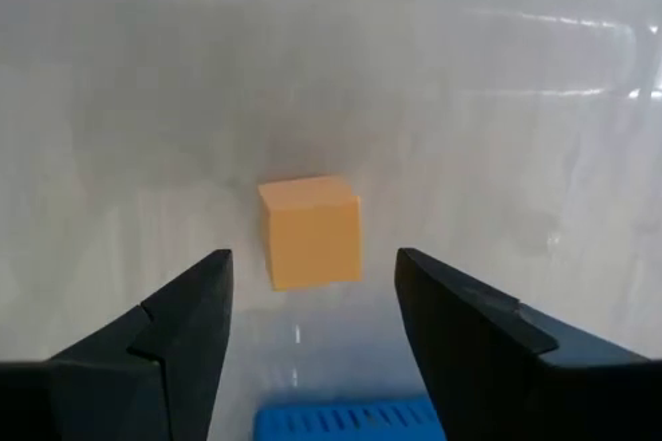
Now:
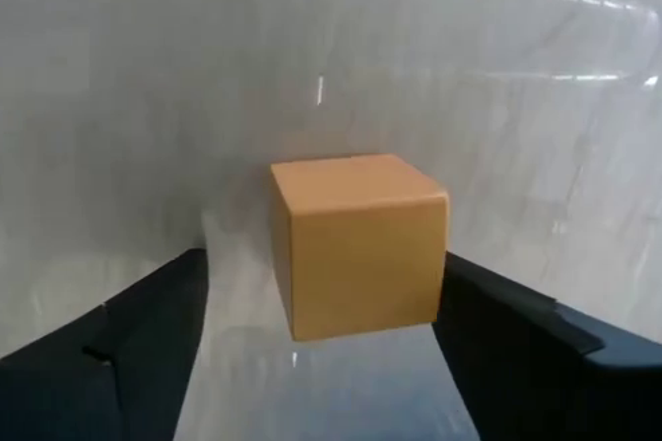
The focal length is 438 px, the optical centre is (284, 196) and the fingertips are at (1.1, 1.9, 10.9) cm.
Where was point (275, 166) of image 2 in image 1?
[260, 186]
